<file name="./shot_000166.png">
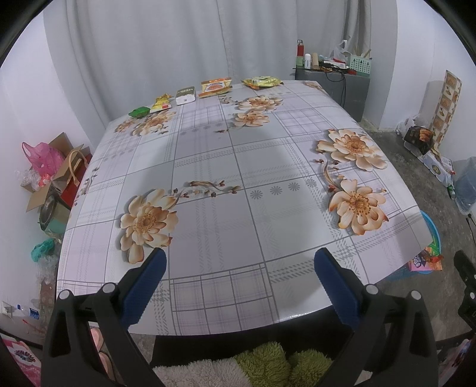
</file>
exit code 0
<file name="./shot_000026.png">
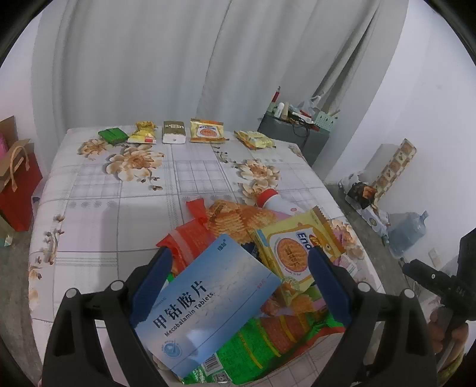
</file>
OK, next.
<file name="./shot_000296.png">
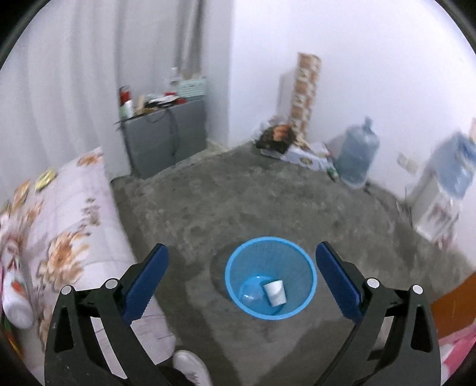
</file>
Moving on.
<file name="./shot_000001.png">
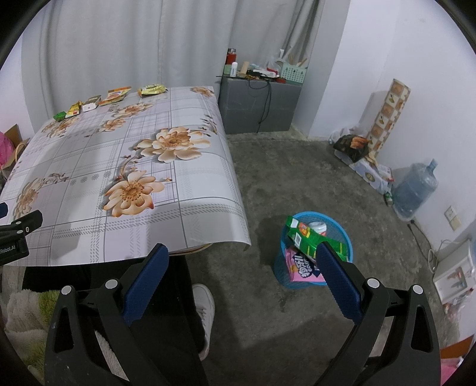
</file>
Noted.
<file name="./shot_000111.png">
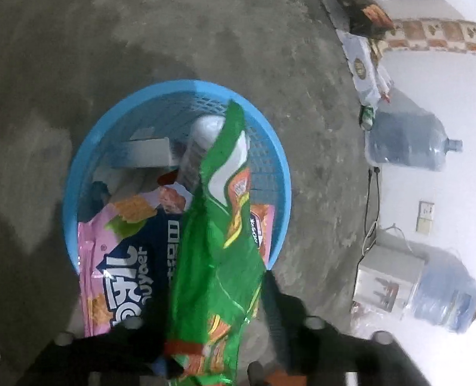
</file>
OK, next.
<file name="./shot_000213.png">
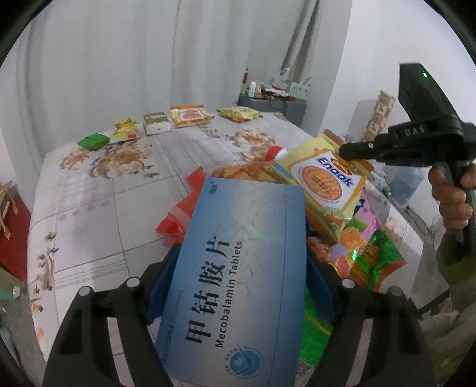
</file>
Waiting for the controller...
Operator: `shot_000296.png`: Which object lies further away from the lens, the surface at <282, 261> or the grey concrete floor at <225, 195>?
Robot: The grey concrete floor at <225, 195> is more distant.
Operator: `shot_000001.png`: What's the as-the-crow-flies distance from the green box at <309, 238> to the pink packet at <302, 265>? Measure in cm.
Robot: Just about 8.8 cm.
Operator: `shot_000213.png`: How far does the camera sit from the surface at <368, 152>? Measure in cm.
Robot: 15.1 cm from the camera.
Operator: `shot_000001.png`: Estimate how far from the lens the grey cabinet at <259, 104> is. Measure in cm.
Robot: Approximately 107.9 cm.
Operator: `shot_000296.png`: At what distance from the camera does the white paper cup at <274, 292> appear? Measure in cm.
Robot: I'd estimate 49.8 cm.
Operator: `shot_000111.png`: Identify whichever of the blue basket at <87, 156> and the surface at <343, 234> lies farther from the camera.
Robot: The surface at <343, 234> is more distant.
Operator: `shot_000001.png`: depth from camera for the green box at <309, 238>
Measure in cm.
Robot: Approximately 45.8 cm.
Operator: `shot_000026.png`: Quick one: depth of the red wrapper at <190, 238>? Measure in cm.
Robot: 19.9 cm from the camera.
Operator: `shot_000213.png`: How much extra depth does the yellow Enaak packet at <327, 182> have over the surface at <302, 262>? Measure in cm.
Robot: Close to 6.4 cm.
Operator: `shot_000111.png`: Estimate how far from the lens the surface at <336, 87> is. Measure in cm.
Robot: The surface at <336, 87> sits about 74.7 cm away.
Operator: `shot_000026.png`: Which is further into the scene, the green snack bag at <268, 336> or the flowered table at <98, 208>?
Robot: The flowered table is the more distant one.
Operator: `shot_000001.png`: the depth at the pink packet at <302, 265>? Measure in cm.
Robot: 40.2 cm.
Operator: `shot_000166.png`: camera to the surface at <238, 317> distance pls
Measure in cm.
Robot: The camera is 14.0 cm from the surface at <238, 317>.
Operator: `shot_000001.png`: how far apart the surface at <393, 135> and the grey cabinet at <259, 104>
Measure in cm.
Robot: Somewhere around 109.7 cm.
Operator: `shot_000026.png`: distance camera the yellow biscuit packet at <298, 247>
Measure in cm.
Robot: Roughly 19.3 cm from the viewpoint.
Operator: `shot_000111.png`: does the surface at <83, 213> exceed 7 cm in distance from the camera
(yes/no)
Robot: Yes.
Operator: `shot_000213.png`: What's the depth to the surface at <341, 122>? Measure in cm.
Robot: 140.8 cm or so.
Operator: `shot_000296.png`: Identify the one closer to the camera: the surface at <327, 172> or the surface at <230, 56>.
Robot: The surface at <230, 56> is closer.
